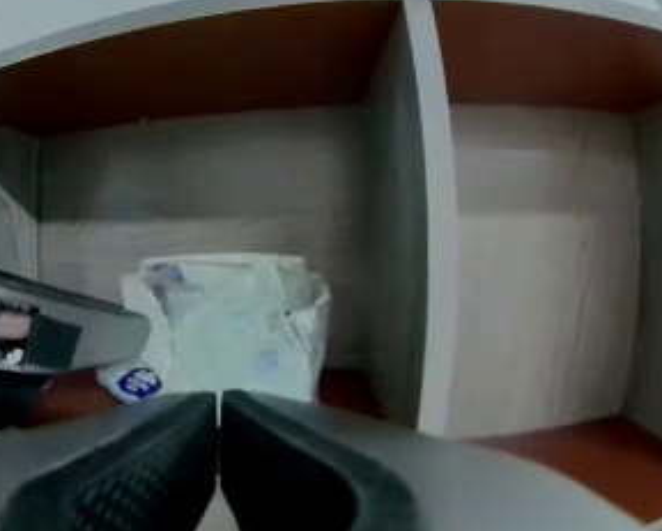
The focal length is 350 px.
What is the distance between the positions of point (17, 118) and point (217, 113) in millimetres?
165

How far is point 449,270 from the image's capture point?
135 millimetres

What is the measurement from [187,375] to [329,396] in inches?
3.82

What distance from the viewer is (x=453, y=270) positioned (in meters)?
0.135

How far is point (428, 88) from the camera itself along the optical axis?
12.9 centimetres

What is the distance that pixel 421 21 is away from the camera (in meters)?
0.126

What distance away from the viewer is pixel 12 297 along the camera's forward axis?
3.40 inches

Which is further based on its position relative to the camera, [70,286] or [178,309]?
[70,286]

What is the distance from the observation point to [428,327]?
0.137 meters

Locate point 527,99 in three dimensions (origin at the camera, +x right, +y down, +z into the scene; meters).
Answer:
(0.158, -0.119, 0.251)

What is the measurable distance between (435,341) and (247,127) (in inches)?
8.06

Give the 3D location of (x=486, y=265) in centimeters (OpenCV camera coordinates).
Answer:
(11.8, 0.2, 27.3)

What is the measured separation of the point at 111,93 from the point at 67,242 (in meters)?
0.152

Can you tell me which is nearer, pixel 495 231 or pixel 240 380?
pixel 240 380

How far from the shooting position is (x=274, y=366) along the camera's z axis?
176 mm

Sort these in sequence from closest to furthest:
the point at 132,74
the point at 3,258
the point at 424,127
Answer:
the point at 424,127 < the point at 132,74 < the point at 3,258

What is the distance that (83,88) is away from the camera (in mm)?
160

